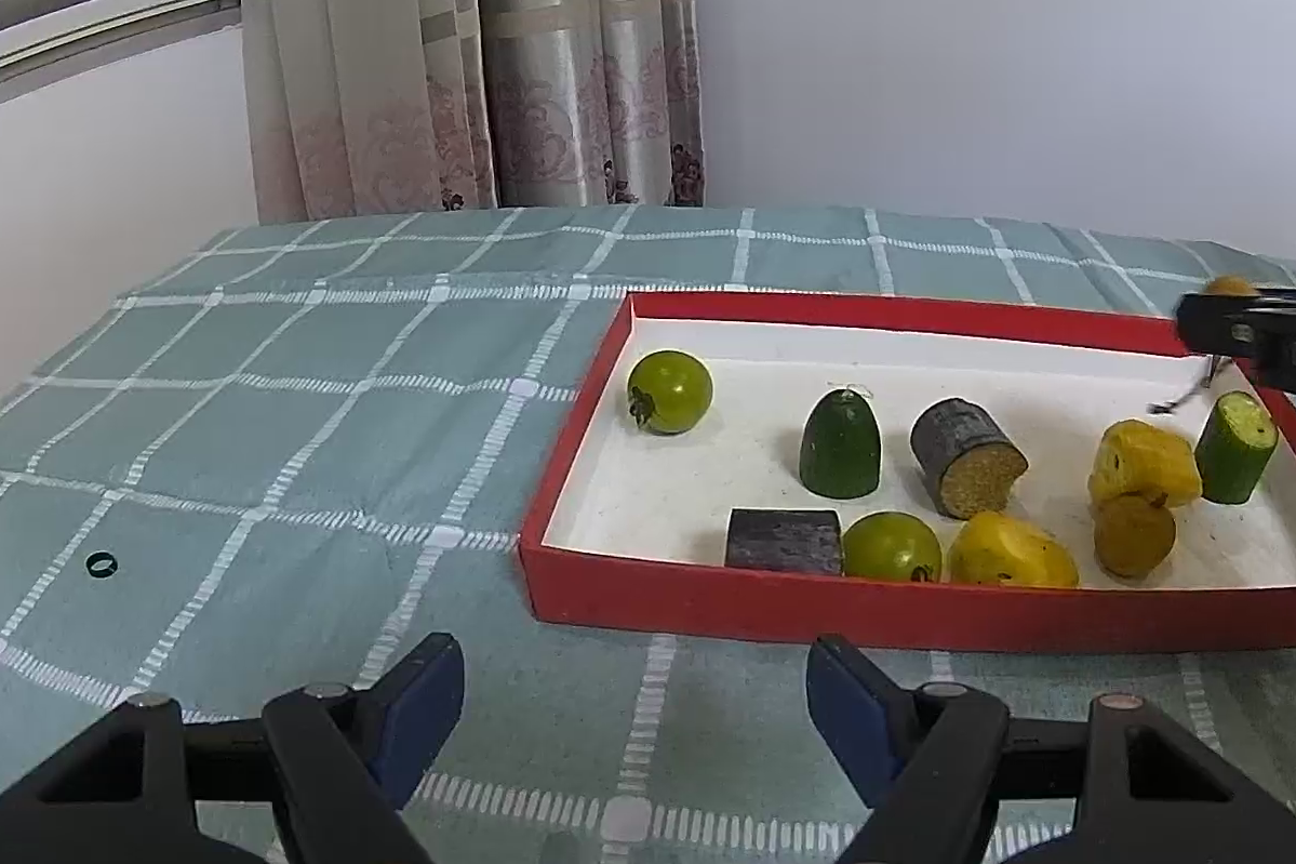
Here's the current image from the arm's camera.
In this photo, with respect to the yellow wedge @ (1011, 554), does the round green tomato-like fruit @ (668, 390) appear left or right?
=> left
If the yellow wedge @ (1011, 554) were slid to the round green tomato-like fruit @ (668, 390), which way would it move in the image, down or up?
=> up
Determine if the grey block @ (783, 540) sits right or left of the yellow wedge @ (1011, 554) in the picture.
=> left
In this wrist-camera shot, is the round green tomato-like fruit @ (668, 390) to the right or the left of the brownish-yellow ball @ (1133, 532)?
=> left
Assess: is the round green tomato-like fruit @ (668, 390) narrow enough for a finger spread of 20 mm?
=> no
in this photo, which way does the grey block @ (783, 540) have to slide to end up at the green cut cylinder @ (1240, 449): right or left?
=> right
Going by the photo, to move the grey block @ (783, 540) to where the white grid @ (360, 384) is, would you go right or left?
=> left
